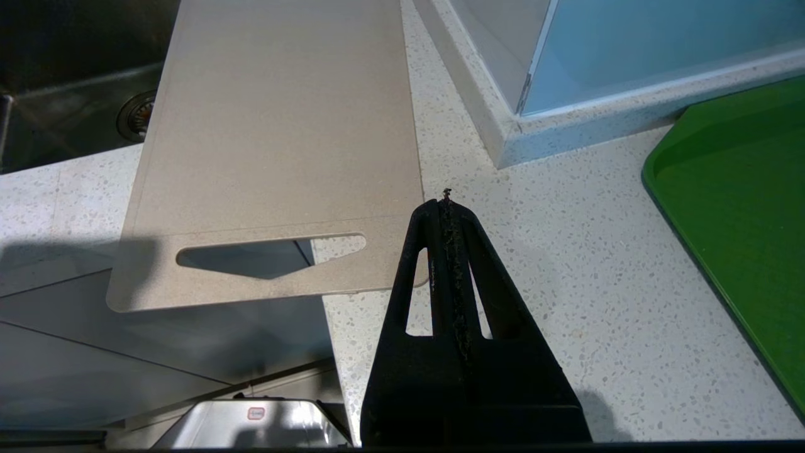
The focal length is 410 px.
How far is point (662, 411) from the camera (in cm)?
25.6
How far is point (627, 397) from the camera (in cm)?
26.1
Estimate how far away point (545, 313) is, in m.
0.291
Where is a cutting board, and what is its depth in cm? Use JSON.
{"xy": [280, 159], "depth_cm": 35.8}
